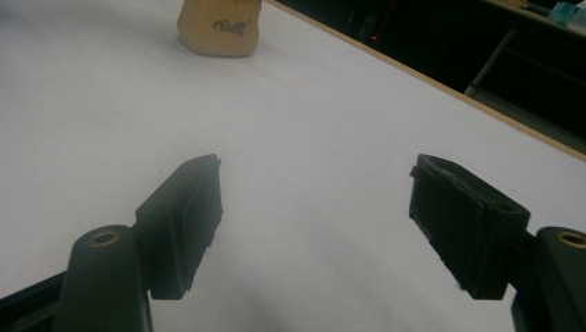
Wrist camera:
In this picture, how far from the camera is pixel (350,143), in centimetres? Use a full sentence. Looking through the camera, pixel (350,143) is about 24.7 cm away.
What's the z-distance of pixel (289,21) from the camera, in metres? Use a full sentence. The estimated depth of pixel (289,21) from the camera is 0.470 m.
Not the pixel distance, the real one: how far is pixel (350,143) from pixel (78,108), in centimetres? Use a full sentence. In the real scene, pixel (350,143) and pixel (78,108) are separated by 19.7 cm, point to point.
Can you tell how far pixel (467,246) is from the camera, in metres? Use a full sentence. Relative to the camera, pixel (467,246) sits at a depth of 0.074 m.
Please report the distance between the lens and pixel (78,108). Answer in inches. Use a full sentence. Relative to the camera, pixel (78,108) sits at a depth of 7.8 in.
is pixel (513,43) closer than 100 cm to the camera No.
